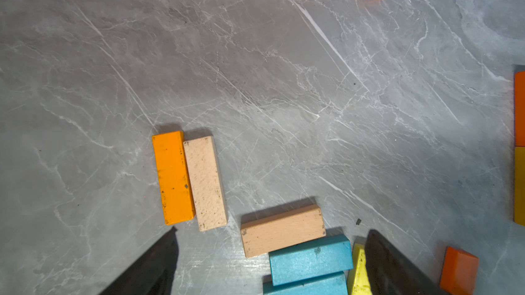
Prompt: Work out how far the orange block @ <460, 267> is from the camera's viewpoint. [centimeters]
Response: 23.8 cm

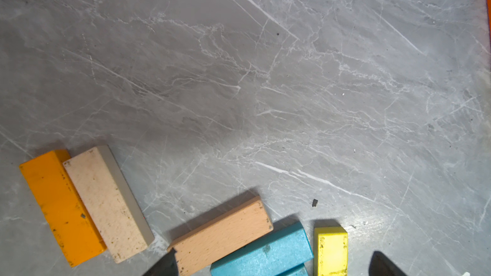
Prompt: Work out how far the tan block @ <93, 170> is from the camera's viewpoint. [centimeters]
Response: 17.1 cm

